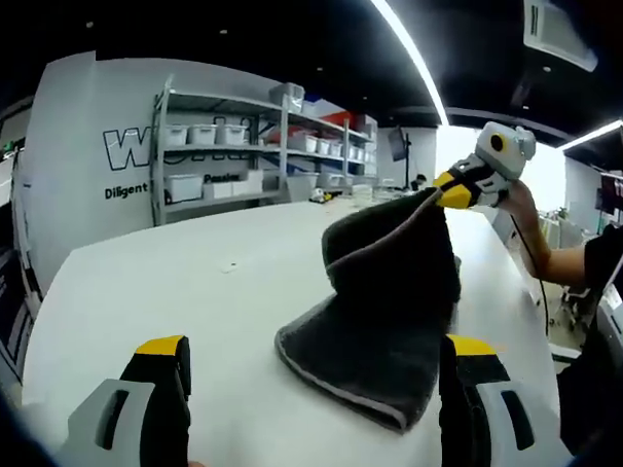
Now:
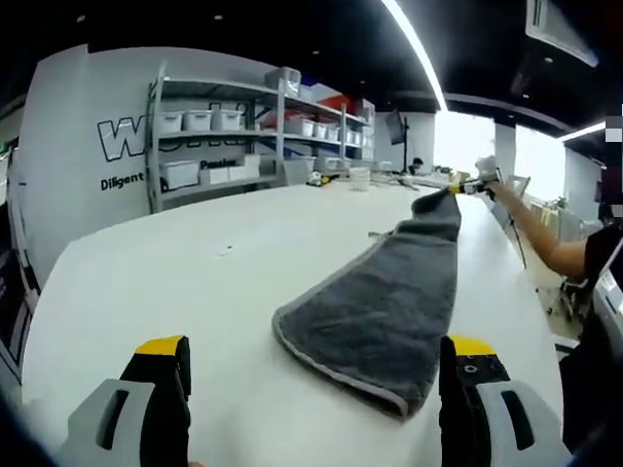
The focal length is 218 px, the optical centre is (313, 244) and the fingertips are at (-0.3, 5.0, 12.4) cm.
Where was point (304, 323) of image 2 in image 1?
[305, 342]
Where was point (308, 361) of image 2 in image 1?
[311, 378]
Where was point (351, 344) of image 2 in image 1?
[351, 361]
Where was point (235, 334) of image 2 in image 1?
[239, 351]
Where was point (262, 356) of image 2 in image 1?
[265, 372]
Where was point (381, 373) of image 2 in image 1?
[381, 389]
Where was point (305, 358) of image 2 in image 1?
[308, 375]
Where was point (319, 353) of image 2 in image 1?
[320, 370]
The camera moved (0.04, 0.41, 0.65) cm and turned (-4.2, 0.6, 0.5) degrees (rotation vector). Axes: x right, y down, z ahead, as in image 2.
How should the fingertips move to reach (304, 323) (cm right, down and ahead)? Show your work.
Match in image 1: (305, 342)
Lens distortion: small
With the camera's turn undone = (305, 342) rotated by (4.2, -0.6, -0.5) degrees = (304, 323)
Disparity in x = 304 - 304 = 0 px, too small to triangulate
Depth ≈ 21.5 cm
Right of the camera ≈ -1.0 cm
Down from the camera ≈ 8.2 cm
Offset = (right, down, depth) - fingertips = (-1.0, 8.2, 21.5) - (-0.3, 5.0, 12.4) = (-0.7, 3.2, 9.1) cm
Between the fingers? no
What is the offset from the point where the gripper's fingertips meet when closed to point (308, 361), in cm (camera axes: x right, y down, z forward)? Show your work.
Match in image 1: (311, 378)
Lens distortion: too large to triangulate
Depth ≈ 16.7 cm
Right of the camera ≈ -0.4 cm
Down from the camera ≈ 9.9 cm
Offset = (right, down, depth) - fingertips = (-0.4, 9.9, 16.7) - (-0.3, 5.0, 12.4) = (-0.1, 4.9, 4.3) cm
Between the fingers? no
